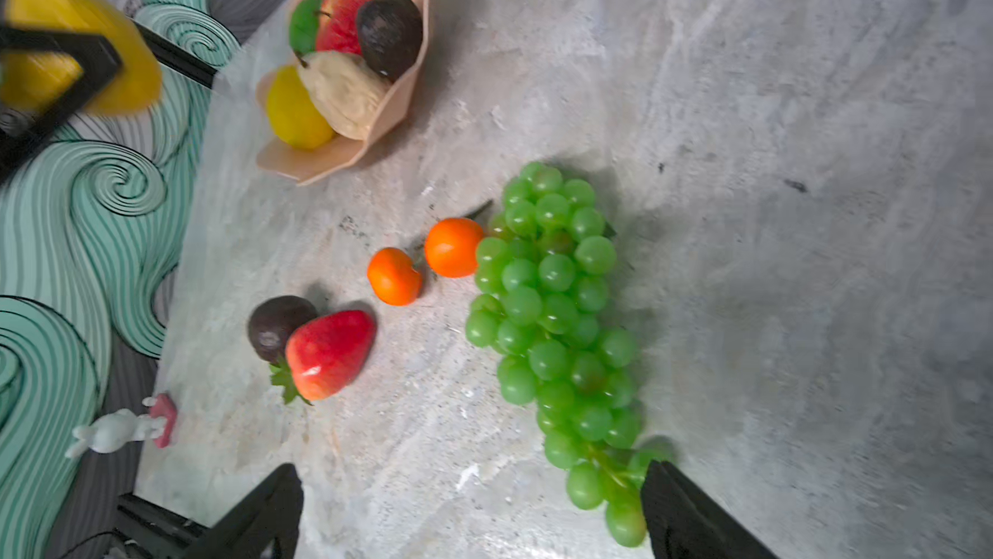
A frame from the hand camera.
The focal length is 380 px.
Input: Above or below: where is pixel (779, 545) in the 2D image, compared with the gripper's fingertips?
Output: Below.
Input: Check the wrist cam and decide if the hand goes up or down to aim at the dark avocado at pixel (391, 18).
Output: up
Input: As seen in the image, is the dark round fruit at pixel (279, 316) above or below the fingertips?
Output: Above.
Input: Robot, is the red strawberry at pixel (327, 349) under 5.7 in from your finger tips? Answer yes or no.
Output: No.
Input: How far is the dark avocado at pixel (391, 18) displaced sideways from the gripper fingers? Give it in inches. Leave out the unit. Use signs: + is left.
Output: 2.2
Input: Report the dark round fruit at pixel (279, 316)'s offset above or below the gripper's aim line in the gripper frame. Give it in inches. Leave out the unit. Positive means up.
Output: -3.7
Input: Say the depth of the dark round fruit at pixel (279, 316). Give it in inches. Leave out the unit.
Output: 12.7
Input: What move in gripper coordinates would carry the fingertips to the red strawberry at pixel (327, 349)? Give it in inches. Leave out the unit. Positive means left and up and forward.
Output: (4.2, -3.7, 6.8)
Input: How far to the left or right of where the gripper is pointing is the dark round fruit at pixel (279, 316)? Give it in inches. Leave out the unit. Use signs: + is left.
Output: 6.4
